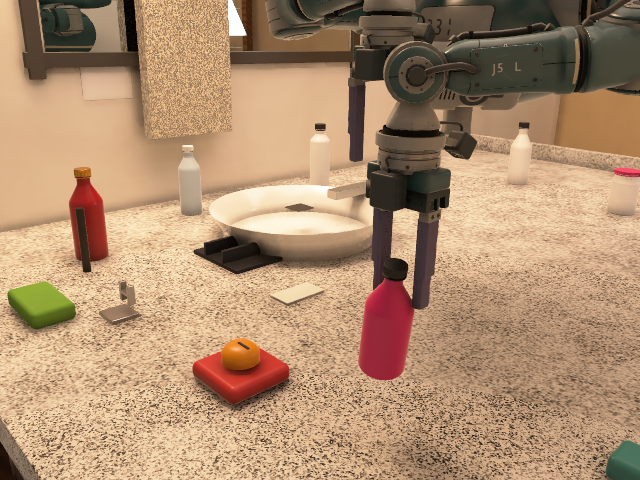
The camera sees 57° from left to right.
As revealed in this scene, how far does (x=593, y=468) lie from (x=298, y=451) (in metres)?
0.326

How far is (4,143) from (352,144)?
0.950 meters

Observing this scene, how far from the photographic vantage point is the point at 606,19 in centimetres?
55.2

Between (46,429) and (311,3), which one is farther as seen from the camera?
(311,3)

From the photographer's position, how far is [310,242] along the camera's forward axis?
3.930 ft

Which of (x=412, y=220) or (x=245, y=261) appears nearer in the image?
(x=245, y=261)

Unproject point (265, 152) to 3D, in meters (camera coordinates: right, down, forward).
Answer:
(-0.173, -0.278, 1.860)

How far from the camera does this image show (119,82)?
4.867 ft

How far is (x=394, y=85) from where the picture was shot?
547 millimetres

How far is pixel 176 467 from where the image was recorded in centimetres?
63.6

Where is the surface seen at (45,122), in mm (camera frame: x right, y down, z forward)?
(-651, -279, 1389)

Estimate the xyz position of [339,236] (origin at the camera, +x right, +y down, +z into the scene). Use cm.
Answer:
(4.0, -0.7, 120.6)

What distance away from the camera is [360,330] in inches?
37.06

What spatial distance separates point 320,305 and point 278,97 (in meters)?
0.998

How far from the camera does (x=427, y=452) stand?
66.5 centimetres

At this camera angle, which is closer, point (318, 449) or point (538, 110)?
point (318, 449)

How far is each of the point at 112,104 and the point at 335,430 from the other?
111.6 centimetres

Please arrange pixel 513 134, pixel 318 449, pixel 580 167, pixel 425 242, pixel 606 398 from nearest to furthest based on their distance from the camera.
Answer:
pixel 425 242, pixel 318 449, pixel 606 398, pixel 580 167, pixel 513 134

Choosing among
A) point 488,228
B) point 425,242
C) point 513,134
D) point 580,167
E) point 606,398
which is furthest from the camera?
point 513,134

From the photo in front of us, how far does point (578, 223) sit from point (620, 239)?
135mm

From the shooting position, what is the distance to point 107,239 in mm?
1344

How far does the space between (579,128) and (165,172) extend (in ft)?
7.684

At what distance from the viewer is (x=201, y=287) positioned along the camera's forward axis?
43.07 inches
